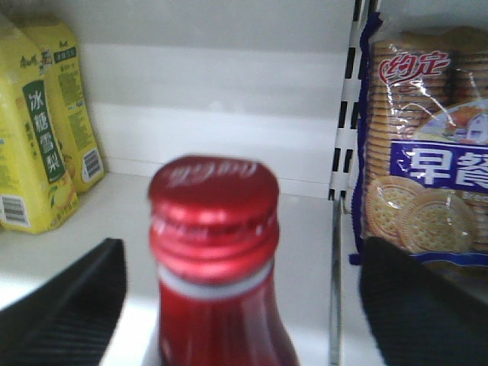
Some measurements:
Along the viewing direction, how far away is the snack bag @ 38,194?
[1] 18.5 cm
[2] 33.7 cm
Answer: 2
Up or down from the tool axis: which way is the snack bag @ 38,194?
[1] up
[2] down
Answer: 2
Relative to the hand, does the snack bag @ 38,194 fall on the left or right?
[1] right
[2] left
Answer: 2
